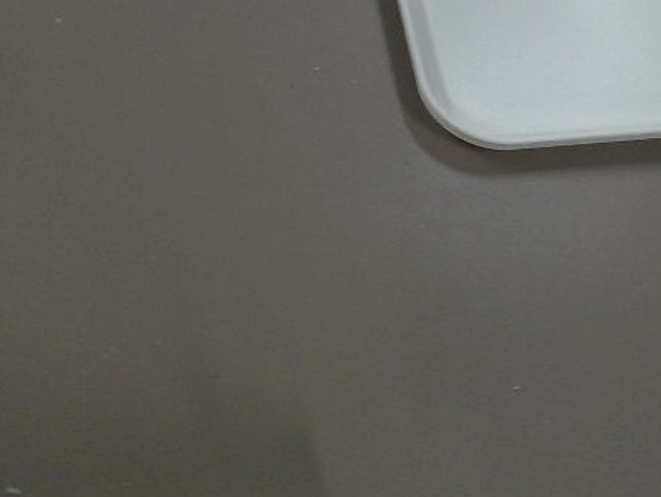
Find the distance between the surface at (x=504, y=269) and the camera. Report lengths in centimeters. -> From the look of it, the surface at (x=504, y=269) is 27.5cm from the camera.
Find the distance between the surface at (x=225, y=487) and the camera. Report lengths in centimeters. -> From the look of it, the surface at (x=225, y=487) is 23.5cm from the camera.
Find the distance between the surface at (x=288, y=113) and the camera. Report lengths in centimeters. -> From the look of it, the surface at (x=288, y=113) is 29.1cm from the camera.
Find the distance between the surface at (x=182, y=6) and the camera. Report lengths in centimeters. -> From the look of it, the surface at (x=182, y=6) is 30.5cm from the camera.
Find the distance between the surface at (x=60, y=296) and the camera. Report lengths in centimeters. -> From the look of it, the surface at (x=60, y=296) is 25.3cm from the camera.
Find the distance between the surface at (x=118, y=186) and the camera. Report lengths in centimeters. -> From the look of it, the surface at (x=118, y=186) is 27.0cm from the camera.
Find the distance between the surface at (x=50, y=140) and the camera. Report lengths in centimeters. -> The depth of the surface at (x=50, y=140) is 27.5cm.
